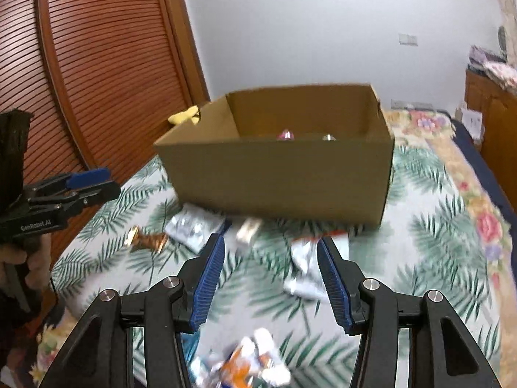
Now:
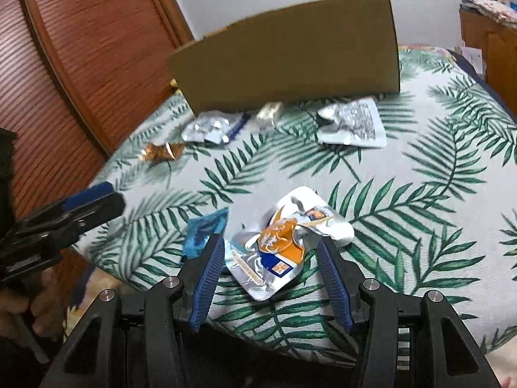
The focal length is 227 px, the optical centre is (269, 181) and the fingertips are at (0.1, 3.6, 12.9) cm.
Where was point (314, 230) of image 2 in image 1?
[262, 374]
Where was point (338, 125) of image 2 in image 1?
[306, 274]
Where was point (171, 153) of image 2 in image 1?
[154, 243]
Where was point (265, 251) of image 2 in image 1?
[223, 382]
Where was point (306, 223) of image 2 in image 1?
[257, 367]
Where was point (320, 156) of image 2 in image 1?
[284, 300]
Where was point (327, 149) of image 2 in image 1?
[291, 293]
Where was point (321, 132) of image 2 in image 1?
[290, 274]
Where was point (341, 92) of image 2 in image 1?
[323, 216]
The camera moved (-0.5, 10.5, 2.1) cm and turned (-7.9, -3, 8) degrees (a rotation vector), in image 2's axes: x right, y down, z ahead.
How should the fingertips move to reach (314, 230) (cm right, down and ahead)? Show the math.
Match in image 1: (262, 374)
Lens distortion: too large to triangulate
Depth by eye ~ 12.8 cm
Right of the camera ~ 2.6 cm
Down from the camera ~ 2.9 cm
Offset = (right, down, depth) - fingertips = (2.6, 2.9, 12.8) - (0.1, 3.6, 12.9) = (2.5, -0.7, -0.1) cm
Is that point where the fingertips would close? maybe
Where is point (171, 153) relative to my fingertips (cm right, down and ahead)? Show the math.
Match in image 1: (154, 243)
Lens distortion: too large to triangulate
Depth by eye ~ 27.7 cm
Right of the camera ~ -13.0 cm
Down from the camera ~ -3.7 cm
Offset = (right, down, depth) - fingertips = (-13.0, -3.7, 27.7) - (0.1, 3.6, 12.9) = (-13.1, -7.3, 14.8) cm
Is that point where the fingertips would close? no
